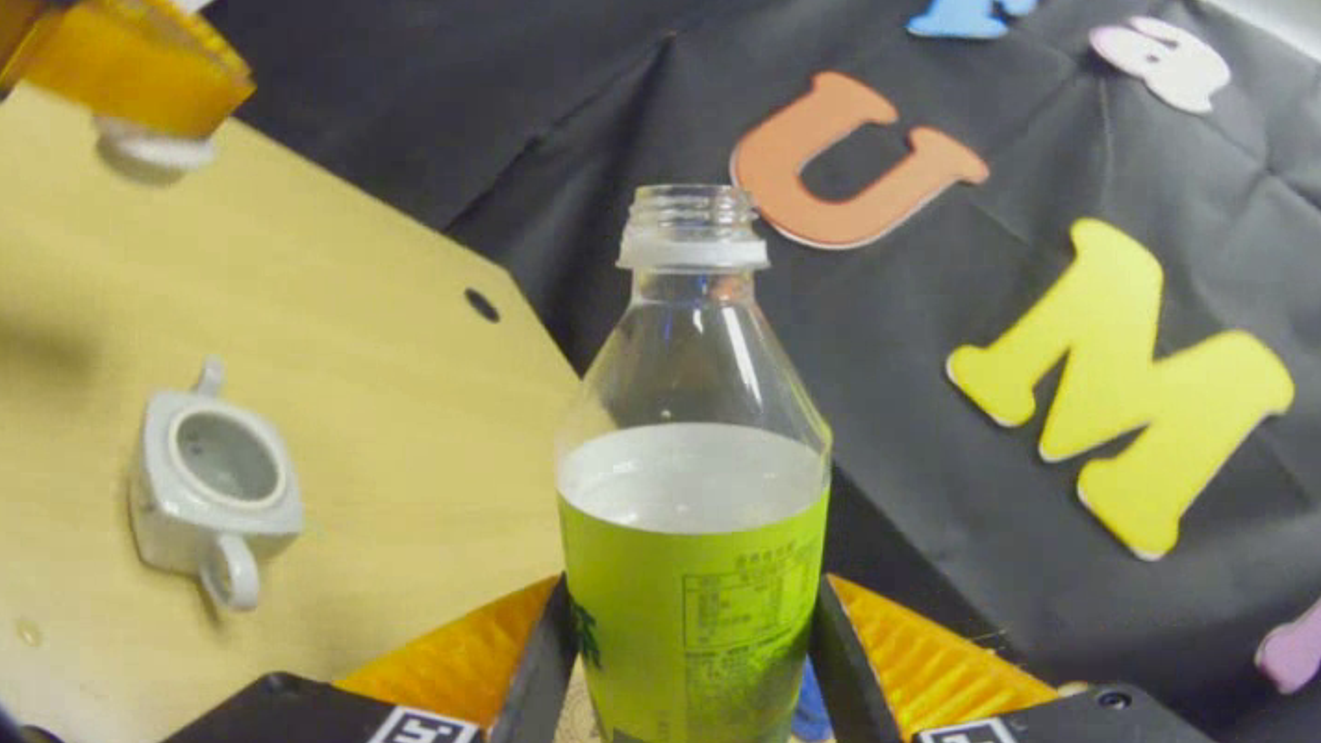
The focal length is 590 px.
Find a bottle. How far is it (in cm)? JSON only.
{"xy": [690, 441], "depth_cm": 10.9}
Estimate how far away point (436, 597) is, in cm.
28.7
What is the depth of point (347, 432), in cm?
35.2
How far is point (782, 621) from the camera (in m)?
0.11
